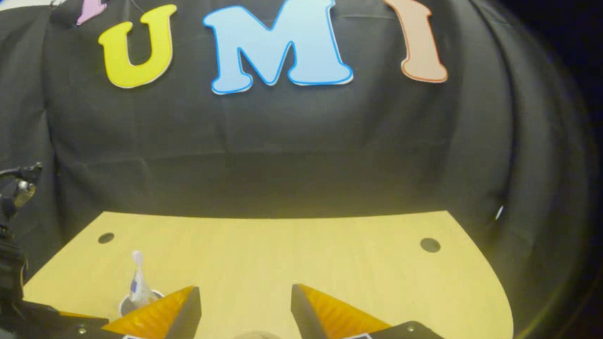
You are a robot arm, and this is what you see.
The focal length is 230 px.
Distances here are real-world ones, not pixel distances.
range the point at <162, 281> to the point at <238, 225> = 0.26 m
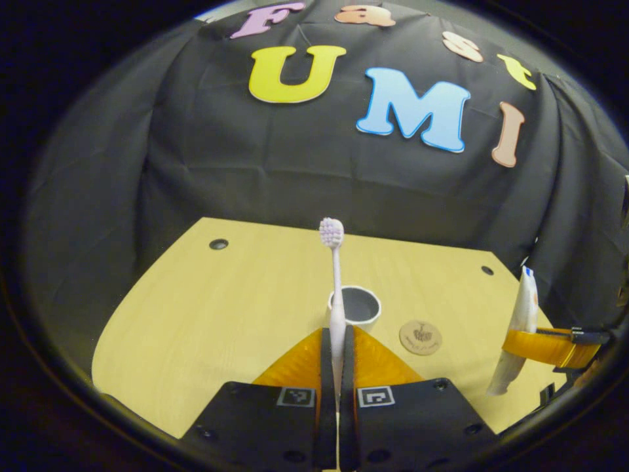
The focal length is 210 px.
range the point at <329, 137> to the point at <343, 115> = 0.10 m
